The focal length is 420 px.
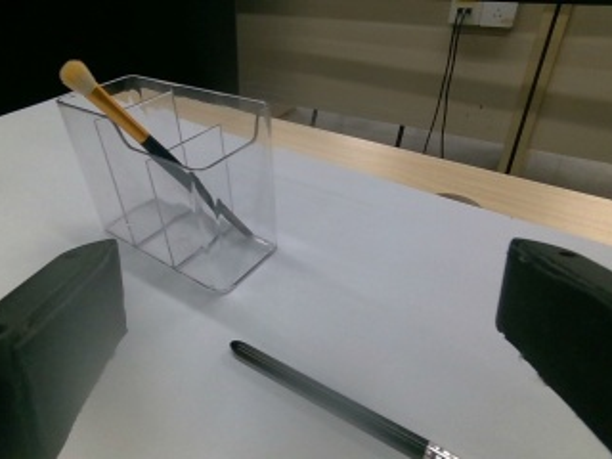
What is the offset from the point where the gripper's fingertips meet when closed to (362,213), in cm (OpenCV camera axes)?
(4.2, -1.8, 20.2)

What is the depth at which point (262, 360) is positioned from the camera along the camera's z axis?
203 mm

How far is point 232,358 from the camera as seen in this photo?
21.0 centimetres

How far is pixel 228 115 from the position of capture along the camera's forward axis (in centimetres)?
24.6

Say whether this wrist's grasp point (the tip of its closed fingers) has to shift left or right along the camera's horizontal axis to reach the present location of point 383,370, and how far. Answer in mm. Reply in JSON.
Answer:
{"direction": "right", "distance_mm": 37}

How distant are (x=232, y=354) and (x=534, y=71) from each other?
1.300 meters

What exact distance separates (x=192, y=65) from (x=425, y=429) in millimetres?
1303

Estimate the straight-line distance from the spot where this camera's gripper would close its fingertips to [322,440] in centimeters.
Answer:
10.5

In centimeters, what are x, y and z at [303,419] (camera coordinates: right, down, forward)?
(-0.2, 8.4, 18.4)

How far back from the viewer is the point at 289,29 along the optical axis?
1.532 metres

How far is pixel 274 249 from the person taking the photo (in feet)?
0.914

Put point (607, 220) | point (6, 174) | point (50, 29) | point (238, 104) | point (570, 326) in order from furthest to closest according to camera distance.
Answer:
point (50, 29) > point (6, 174) > point (607, 220) > point (238, 104) > point (570, 326)

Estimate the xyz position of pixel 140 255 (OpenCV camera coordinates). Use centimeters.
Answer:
(-11.4, 1.8, 27.9)

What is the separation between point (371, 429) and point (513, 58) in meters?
1.304

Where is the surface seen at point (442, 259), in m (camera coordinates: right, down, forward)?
(0.086, 0.019, 0.271)

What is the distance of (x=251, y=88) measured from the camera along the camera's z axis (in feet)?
5.820

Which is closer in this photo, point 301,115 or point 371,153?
point 371,153

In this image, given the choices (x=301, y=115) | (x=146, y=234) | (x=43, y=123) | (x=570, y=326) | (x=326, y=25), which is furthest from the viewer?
(x=301, y=115)

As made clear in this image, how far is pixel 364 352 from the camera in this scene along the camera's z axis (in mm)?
213

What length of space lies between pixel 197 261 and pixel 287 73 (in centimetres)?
153.7

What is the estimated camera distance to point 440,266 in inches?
10.46

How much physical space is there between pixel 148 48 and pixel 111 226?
105.6cm

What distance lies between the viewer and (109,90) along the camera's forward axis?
270mm

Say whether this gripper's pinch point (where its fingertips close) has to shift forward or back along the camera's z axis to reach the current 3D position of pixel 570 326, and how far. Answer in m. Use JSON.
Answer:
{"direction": "back", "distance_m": 0.036}

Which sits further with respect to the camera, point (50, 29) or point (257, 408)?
point (50, 29)

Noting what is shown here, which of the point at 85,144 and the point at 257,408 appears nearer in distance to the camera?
the point at 257,408

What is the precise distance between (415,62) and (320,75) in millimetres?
370
